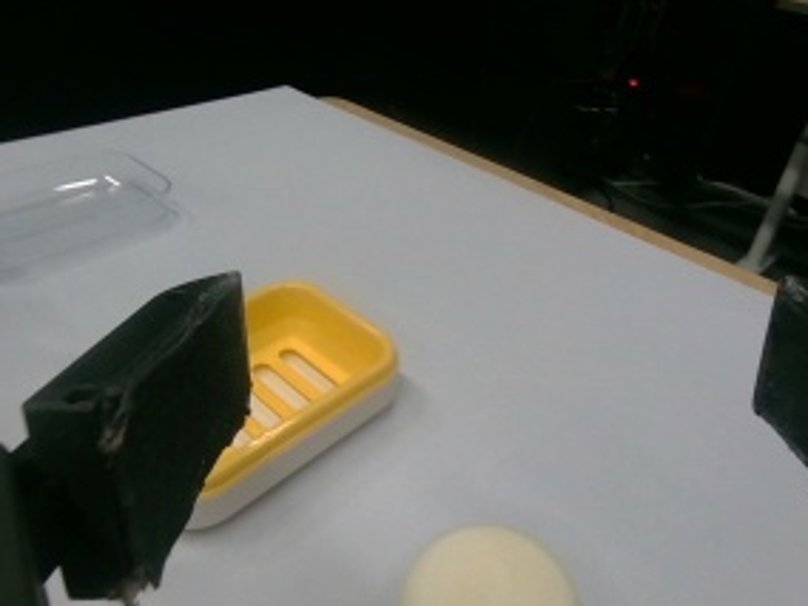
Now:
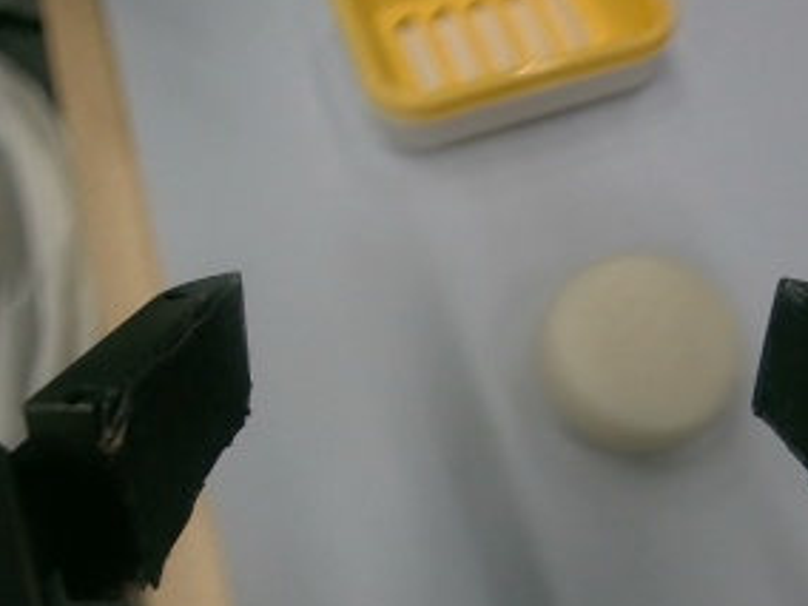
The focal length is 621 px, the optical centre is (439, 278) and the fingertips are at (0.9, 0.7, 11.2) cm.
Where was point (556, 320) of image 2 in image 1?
[411, 599]
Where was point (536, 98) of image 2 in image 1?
[308, 440]
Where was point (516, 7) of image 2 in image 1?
[264, 380]
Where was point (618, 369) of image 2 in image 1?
out of view
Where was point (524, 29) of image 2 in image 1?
[278, 394]
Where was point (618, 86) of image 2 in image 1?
[373, 410]
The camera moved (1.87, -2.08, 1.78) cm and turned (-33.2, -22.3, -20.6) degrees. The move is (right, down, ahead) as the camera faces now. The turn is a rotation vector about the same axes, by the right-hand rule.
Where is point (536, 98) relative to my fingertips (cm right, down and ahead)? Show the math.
Same point in image 1: (308, 440)
Lens distortion: small
With the camera's turn undone = (308, 440) rotated by (33.2, 22.3, 20.6) degrees = (573, 60)
Disparity in y = 60 - 98 = -38 px
Pixels from centre = 60 - 278 = -218 px
Depth = (focal length × move down - pixels from centre × move ahead) / disparity = (621 × (-2.08) - (-218) × 1.78) / (-38) = (-1291.68 - (-388.04)) / (-38) = -903.64 / (-38) = 23.8 cm
Right of the camera = (x - centre x) × depth / focal length = (536 - 439) × 23.8 / 621 = 3.7 cm
Down from the camera = (y - centre y) × depth / focal length = (98 - 278) × 23.8 / 621 = -6.9 cm
From the fingertips = (right, down, depth) - fingertips = (3.7, -6.9, 23.8) - (0.9, 0.7, 11.2) = (2.8, -7.6, 12.6) cm
Between the fingers? no
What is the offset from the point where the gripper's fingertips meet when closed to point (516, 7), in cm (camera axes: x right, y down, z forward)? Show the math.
Same point in image 1: (264, 380)
Lens distortion: small
With the camera's turn undone = (264, 380) rotated by (33.2, 22.3, 20.6) degrees = (551, -20)
Disparity in x = 551 - 516 = 35 px
Pixels from centre = 551 - 439 = 112 px
Depth = (focal length × move right - pixels from centre × move ahead) / disparity = (621 × 1.87 - 112 × 1.78) / 35 = (1161.27 - 199.36) / 35 = 961.91 / 35 = 27.5 cm
Right of the camera = (x - centre x) × depth / focal length = (516 - 439) × 27.5 / 621 = 3.4 cm
Down from the camera = (y - centre y) × depth / focal length = (7 - 278) × 27.5 / 621 = -12.0 cm
From the fingertips = (right, down, depth) - fingertips = (3.4, -12.0, 27.5) - (0.9, 0.7, 11.2) = (2.5, -12.7, 16.3) cm
Between the fingers? no
